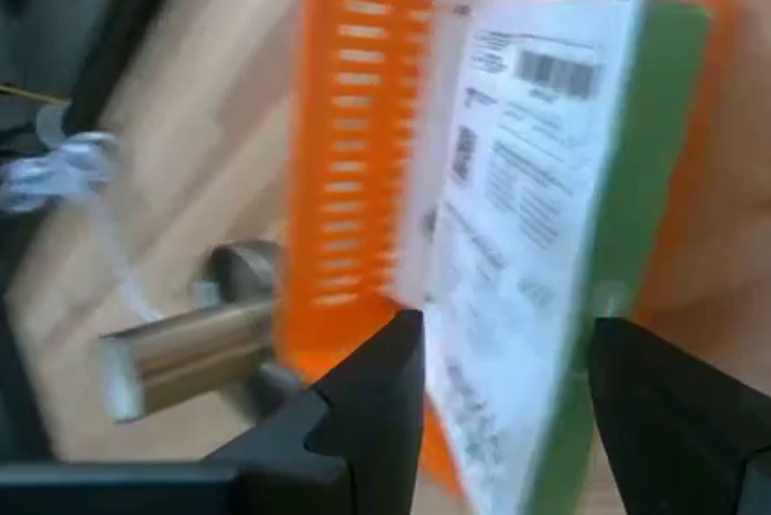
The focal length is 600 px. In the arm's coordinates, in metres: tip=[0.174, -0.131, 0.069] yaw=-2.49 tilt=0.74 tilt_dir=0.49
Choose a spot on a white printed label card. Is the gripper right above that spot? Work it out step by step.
White printed label card: at (528, 175)
Going straight down, the gripper lands at: (538, 322)
Offset right in the image ≈ -0.012 m
Offset up in the image ≈ 0.025 m
Image right, in the arm's axes = (cos(yaw), sin(yaw)) = (cos(-2.49), sin(-2.49)) = (-0.795, -0.606)
Image up, in the arm's axes = (-sin(yaw), cos(yaw)) = (0.606, -0.795)
Move = offset right × image right + offset up × image up = -0.012 × (-0.795, -0.606) + 0.025 × (0.606, -0.795) = (0.025, -0.013) m
New position = tip + move = (0.174, -0.131) + (0.025, -0.013) = (0.199, -0.144) m
Length of the move = √(0.025² + (-0.013)²) = 0.028 m
Lined up (within 0.02 m)? 0.028 ≥ 0.02, so no
